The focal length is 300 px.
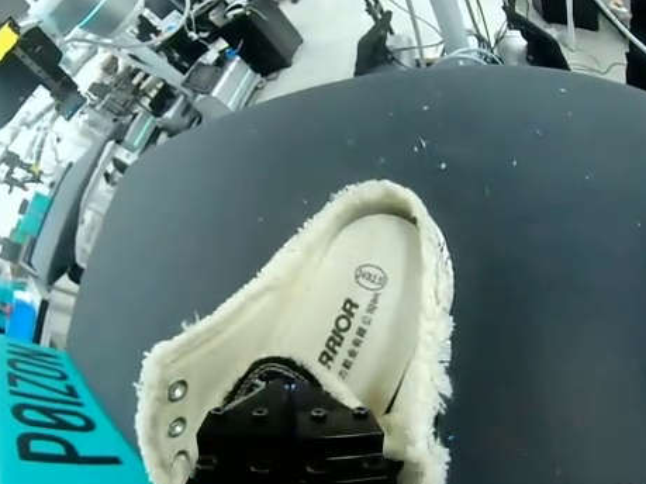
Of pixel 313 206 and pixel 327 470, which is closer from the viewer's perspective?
pixel 327 470

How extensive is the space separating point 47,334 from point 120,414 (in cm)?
101.4

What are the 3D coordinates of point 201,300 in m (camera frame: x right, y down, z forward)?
(-0.097, 0.046, 0.222)

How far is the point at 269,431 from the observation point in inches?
2.68

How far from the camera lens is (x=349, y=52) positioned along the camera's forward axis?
161.1 centimetres

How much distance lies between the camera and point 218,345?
108 millimetres

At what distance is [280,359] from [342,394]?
1.18 inches

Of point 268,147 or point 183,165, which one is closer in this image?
point 268,147

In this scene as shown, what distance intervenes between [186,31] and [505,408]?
2452 mm

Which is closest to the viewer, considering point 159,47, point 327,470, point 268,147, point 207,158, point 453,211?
point 327,470

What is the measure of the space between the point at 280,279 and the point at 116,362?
262 millimetres

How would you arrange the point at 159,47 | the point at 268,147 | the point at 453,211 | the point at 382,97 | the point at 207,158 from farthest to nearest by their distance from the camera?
the point at 159,47 > the point at 207,158 > the point at 268,147 > the point at 382,97 > the point at 453,211

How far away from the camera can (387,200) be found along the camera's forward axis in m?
0.135

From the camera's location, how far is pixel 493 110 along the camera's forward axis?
0.180m

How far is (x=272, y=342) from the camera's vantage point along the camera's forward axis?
120 millimetres

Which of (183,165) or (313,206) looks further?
(183,165)

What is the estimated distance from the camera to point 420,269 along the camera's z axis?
0.399ft

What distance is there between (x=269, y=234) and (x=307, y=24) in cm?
266.8

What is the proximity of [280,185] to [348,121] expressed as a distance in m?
0.078

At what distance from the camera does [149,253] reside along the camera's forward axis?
287mm

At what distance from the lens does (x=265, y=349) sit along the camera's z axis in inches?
4.68

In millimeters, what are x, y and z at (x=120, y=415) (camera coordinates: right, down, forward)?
(-204, 174, 212)

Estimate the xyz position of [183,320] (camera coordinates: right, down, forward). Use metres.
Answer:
(-0.115, 0.064, 0.222)
